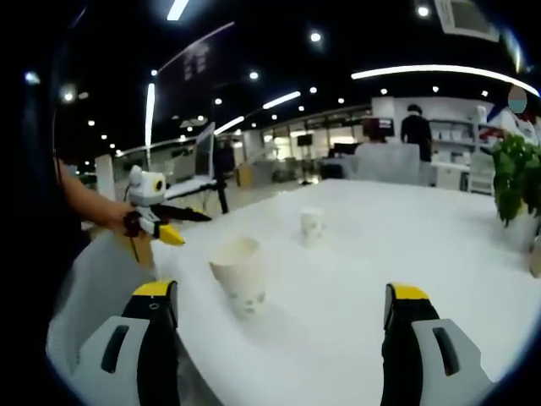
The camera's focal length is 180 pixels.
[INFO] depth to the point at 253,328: 20.7 cm
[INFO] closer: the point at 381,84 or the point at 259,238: The point at 259,238
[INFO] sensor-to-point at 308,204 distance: 76.0 cm
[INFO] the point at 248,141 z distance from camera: 536.0 cm
